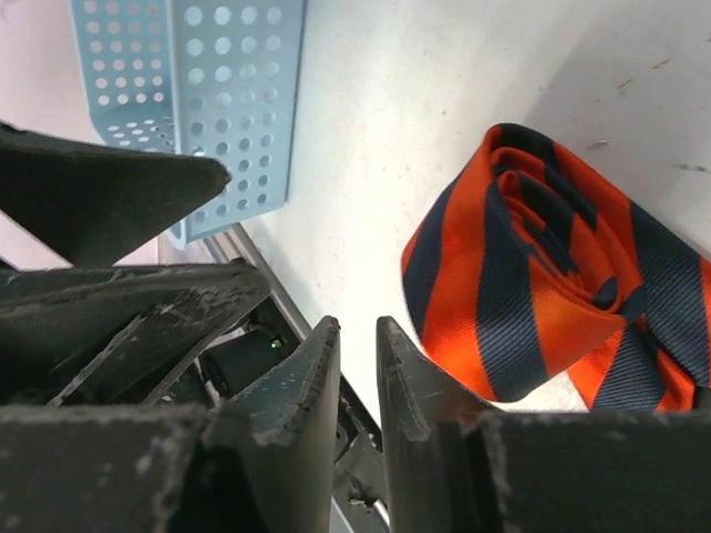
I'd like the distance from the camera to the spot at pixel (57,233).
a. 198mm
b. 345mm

a. 198mm

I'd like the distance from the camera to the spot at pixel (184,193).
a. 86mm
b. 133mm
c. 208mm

c. 208mm

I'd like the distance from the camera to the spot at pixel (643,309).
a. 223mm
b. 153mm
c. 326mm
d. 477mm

b. 153mm

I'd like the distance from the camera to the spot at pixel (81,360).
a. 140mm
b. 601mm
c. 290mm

a. 140mm

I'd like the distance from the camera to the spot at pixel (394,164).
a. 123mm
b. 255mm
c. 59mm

b. 255mm

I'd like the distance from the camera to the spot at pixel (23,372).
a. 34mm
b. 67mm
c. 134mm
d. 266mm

c. 134mm

